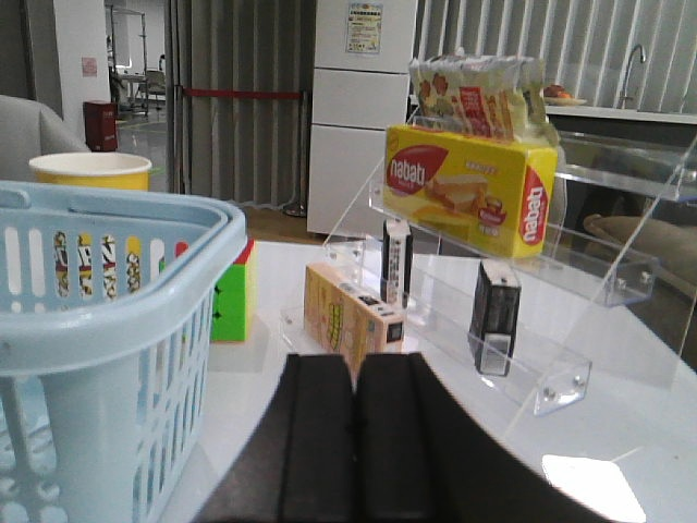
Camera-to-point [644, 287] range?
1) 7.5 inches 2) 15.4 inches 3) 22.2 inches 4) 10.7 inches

2

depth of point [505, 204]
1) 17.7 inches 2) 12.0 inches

1

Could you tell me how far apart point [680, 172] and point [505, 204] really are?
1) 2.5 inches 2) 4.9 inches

2

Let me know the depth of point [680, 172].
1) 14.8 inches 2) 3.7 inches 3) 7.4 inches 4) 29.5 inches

1

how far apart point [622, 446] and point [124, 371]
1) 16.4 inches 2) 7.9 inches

1

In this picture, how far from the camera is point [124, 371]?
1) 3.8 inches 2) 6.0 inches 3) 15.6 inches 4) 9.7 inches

4

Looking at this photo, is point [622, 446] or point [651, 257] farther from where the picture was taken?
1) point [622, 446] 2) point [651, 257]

1

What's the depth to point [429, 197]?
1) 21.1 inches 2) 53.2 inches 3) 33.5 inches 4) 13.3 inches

1

